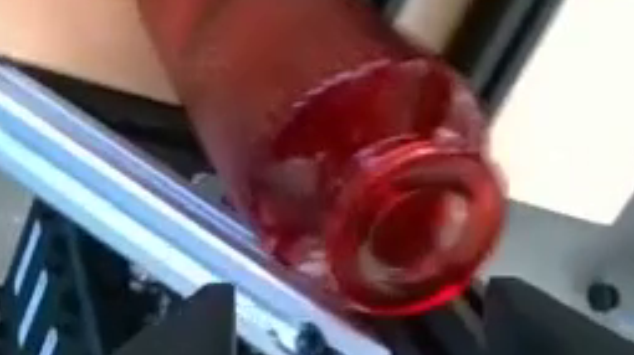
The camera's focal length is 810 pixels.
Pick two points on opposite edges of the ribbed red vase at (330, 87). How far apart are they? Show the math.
Actual size ≈ 4.6 cm
Edge pixels: (235, 201), (386, 23)
Size in pixels = sqrt((386 - 235)^2 + (201 - 23)^2) = 233 px
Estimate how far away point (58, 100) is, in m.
0.23
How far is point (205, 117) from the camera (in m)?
0.18
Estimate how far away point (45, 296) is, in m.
0.39
